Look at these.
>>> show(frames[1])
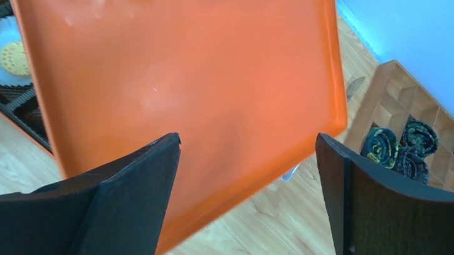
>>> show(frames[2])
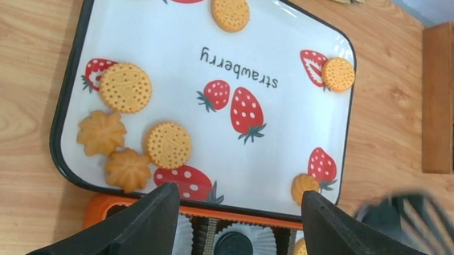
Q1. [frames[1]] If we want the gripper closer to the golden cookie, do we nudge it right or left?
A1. left

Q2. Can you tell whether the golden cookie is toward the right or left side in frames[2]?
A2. left

